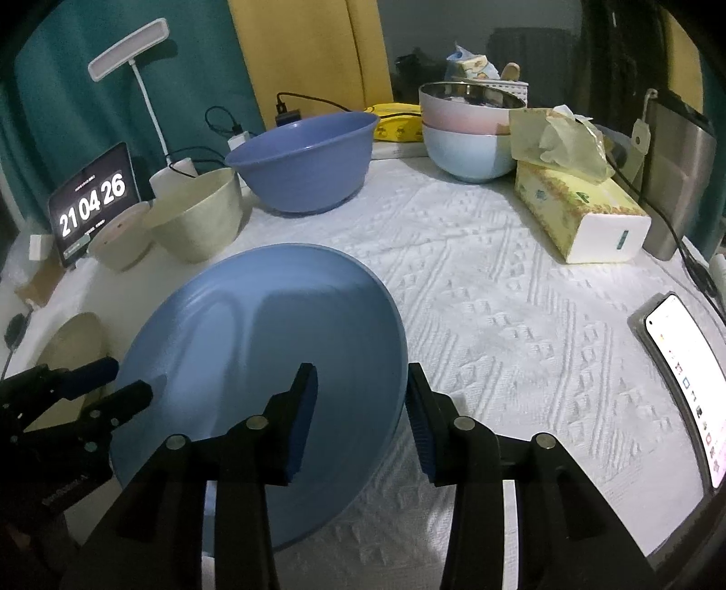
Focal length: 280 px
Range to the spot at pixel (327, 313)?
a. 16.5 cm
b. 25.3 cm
a. 16.5 cm
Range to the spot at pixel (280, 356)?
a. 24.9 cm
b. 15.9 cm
b. 15.9 cm
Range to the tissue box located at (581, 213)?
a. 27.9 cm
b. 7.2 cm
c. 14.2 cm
c. 14.2 cm
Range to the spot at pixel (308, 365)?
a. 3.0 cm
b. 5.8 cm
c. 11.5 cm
c. 11.5 cm
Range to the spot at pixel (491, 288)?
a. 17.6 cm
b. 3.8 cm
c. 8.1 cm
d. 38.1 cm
a. 17.6 cm
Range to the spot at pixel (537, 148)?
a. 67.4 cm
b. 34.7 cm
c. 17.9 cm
c. 17.9 cm
